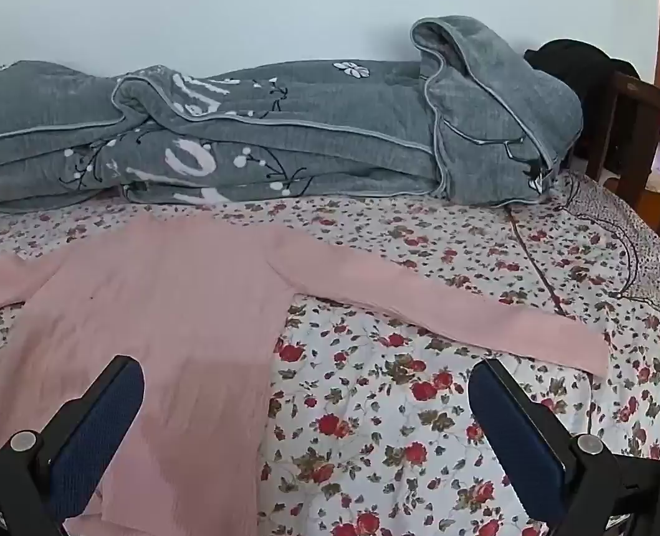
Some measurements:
Prompt: Tell me if the point at <397, 129> is nearer to the camera than 1000 mm.
Response: yes

Prompt: Which one is more distant from the lens: the point at <283, 502> or the point at <331, 17>?
Response: I'd go with the point at <331, 17>.

Prompt: What is the distance between the camera and the point at <553, 330>?
Response: Somewhere near 379 mm.

Prompt: Checking: how far is the point at <436, 338> from my camera right now?
Response: About 389 mm.

Prompt: Which of the point at <482, 520> and the point at <111, 336> is the camera farther from?
Response: The point at <111, 336> lies farther out.

Prompt: What's the spatial distance between the point at <436, 338> and the point at <553, 330>?
Response: ~142 mm

